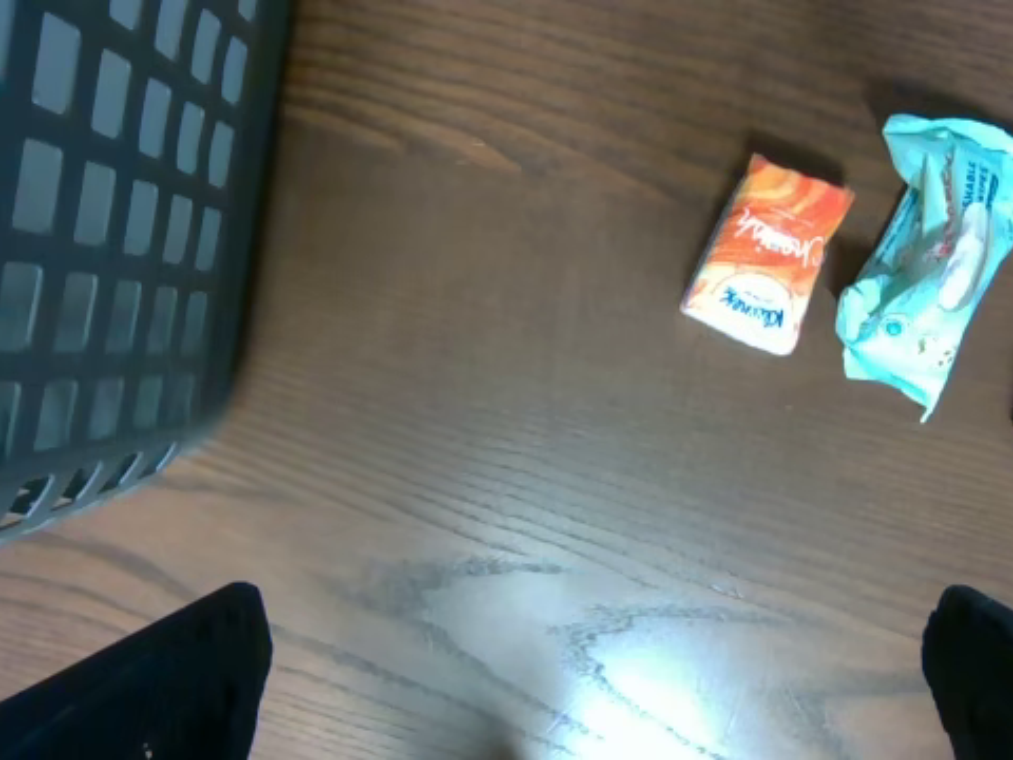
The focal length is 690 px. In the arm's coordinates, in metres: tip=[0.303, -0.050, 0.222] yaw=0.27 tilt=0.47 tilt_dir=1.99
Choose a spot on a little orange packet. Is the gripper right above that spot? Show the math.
Little orange packet: pixel (750, 292)
Going straight down, the gripper lands at: (626, 455)
Gap right in the image ≈ 0.051 m
Gap up in the image ≈ 0.073 m
Image right, in the arm's axes = (cos(yaw), sin(yaw)) = (cos(0.27), sin(0.27)) = (0.964, 0.267)
Image up, in the arm's axes = (-sin(yaw), cos(yaw)) = (-0.267, 0.964)
Move = gap right * image right + gap up * image up = 0.051 * (0.964, 0.267) + 0.073 * (-0.267, 0.964) = (0.030, 0.084) m
Goal = tip + move = (0.303, -0.050) + (0.030, 0.084) = (0.333, 0.034) m
Distance to move = sqrt(0.030^2 + 0.084^2) = 0.089 m
Lined up (within 0.02 m)? 0.089 >= 0.02, so no
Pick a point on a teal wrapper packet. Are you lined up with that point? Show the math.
Teal wrapper packet: pixel (976, 172)
Going straight down, the gripper lands at: (626, 455)
Gap right in the image ≈ 0.139 m
Gap up in the image ≈ 0.120 m
Image right, in the arm's axes = (cos(yaw), sin(yaw)) = (cos(0.27), sin(0.27)) = (0.964, 0.267)
Image up, in the arm's axes = (-sin(yaw), cos(yaw)) = (-0.267, 0.964)
Move = gap right * image right + gap up * image up = 0.139 * (0.964, 0.267) + 0.120 * (-0.267, 0.964) = (0.102, 0.153) m
Goal = tip + move = (0.303, -0.050) + (0.102, 0.153) = (0.405, 0.103) m
Distance to move = sqrt(0.102^2 + 0.153^2) = 0.184 m
Lined up (within 0.02 m)? 0.184 >= 0.02, so no
